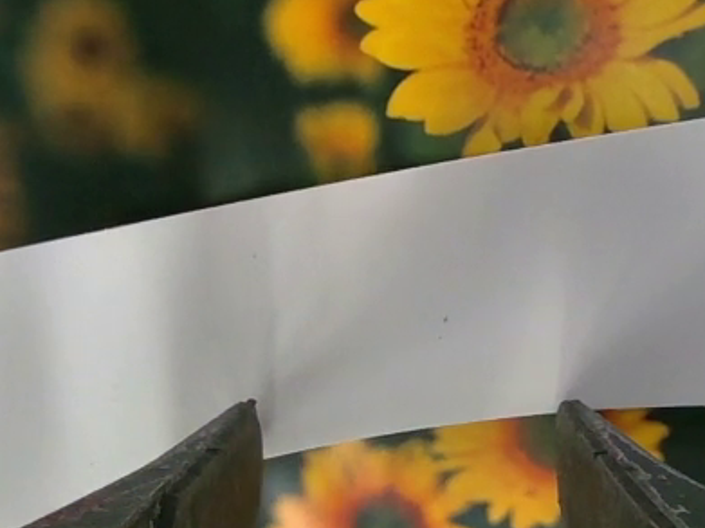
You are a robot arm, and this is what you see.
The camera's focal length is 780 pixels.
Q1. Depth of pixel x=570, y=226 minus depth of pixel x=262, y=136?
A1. Approximately -2.8 cm.

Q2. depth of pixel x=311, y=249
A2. 16.3 cm or so.

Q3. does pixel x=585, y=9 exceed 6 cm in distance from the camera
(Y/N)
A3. Y

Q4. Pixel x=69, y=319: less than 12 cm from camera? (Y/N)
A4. N

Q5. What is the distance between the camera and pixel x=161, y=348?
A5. That's 18.5 cm.

